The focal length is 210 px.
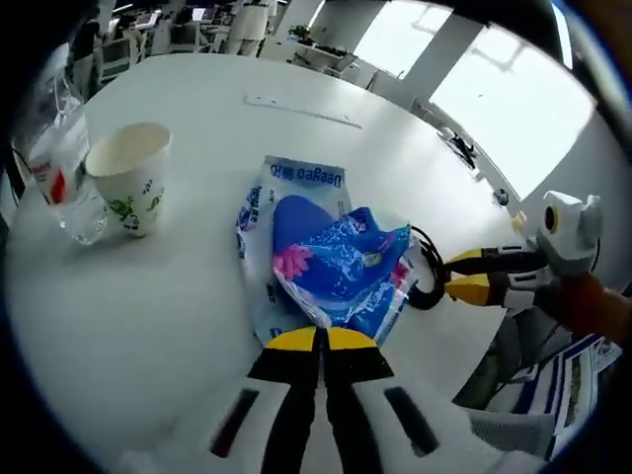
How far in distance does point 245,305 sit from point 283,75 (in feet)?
2.343

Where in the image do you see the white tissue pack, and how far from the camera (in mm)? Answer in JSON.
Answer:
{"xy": [296, 212], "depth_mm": 211}

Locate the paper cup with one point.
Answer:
(133, 178)

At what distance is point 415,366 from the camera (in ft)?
0.577

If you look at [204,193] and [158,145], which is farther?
[204,193]

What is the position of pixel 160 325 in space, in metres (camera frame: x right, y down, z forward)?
(-0.121, 0.068, 0.110)

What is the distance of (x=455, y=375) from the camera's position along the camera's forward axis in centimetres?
18.6

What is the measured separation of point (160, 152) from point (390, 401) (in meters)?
0.181

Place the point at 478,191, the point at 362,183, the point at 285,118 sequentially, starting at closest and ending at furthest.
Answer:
1. the point at 362,183
2. the point at 285,118
3. the point at 478,191

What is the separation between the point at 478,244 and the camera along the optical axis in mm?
420

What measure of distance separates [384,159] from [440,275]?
272 millimetres

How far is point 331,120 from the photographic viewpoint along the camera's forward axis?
0.423 metres

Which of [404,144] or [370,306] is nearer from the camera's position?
[370,306]

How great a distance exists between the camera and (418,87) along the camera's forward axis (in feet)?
7.267

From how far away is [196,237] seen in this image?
162 millimetres

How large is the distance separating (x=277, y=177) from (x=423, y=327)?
0.246 metres

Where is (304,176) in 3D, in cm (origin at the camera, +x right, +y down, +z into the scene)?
(-2.0, -7.0, 23.9)

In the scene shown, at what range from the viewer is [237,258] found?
170mm

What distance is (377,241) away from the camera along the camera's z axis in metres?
0.176
